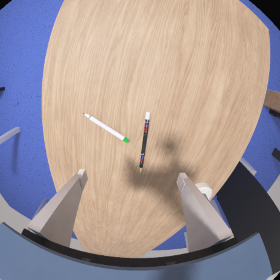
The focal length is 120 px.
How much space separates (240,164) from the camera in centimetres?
101.7

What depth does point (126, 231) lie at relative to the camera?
1.286 feet

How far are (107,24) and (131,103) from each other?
155 millimetres

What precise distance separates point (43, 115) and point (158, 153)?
9.95 inches

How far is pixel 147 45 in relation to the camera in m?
0.151

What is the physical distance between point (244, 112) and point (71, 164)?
0.421m

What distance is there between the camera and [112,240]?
0.451 metres

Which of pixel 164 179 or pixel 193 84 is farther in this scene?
pixel 164 179

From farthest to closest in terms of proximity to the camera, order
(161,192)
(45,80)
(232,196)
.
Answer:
(232,196)
(161,192)
(45,80)

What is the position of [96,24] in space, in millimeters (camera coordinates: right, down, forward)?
(-67, -202, 127)

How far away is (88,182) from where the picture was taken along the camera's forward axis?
265mm

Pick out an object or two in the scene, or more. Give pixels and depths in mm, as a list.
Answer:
- pencil (144, 139): 213 mm
- pen (106, 128): 201 mm

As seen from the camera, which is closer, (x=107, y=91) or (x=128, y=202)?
(x=107, y=91)

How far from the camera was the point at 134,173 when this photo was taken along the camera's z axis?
0.830ft

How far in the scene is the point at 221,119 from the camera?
20.5 centimetres

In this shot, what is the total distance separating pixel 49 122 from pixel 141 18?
265mm

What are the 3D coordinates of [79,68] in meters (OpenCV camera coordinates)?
(-0.099, -0.126, 0.160)

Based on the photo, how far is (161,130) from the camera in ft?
0.703
